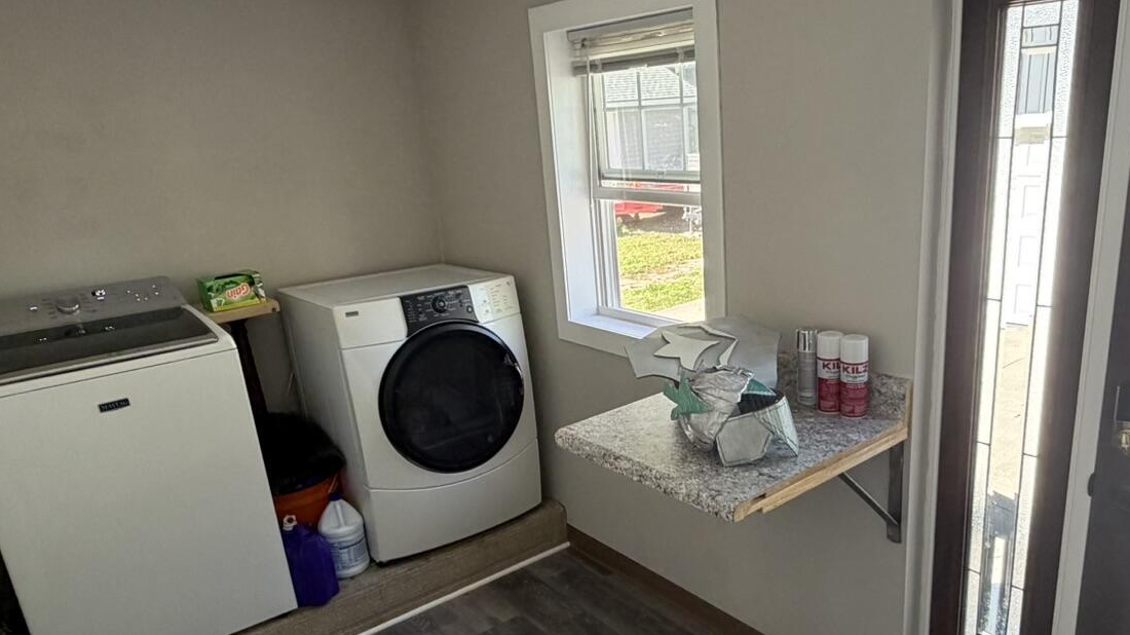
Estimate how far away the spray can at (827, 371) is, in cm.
220.7
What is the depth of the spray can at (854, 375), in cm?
217.1
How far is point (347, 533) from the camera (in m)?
3.077
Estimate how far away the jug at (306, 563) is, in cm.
296.6
